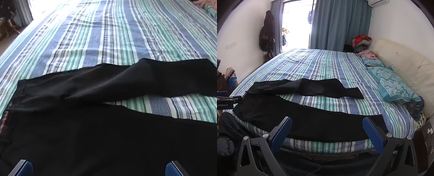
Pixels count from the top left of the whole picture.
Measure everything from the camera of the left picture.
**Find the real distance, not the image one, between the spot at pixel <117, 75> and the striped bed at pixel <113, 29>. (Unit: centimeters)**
46.1 centimetres

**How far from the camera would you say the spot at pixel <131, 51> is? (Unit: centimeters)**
64.8 centimetres

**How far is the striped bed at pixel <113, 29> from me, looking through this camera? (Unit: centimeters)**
83.1 centimetres

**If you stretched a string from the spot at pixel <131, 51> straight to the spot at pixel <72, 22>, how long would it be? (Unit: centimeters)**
51.8 centimetres

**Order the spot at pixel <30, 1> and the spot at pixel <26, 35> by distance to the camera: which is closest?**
the spot at pixel <26, 35>

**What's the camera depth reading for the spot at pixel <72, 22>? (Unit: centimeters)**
95.3 centimetres

